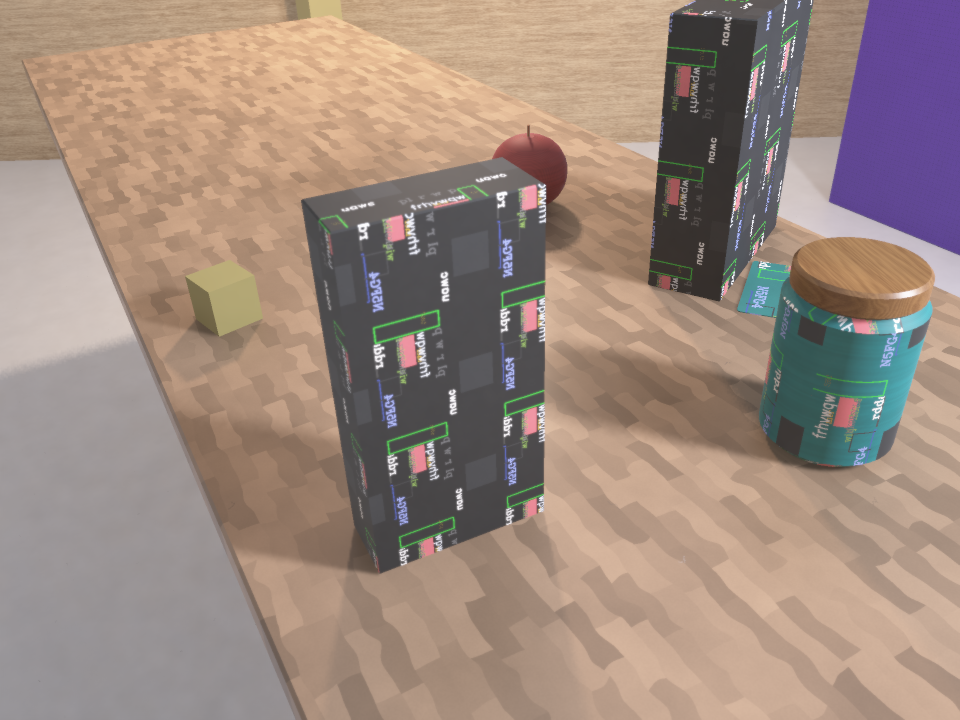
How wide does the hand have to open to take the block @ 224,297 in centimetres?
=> about 4.9 centimetres
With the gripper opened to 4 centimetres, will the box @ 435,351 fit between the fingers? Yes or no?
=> no
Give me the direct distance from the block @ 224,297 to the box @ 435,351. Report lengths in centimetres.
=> about 29.3 centimetres
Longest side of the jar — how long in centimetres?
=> about 12.4 centimetres
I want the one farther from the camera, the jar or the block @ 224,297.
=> the block
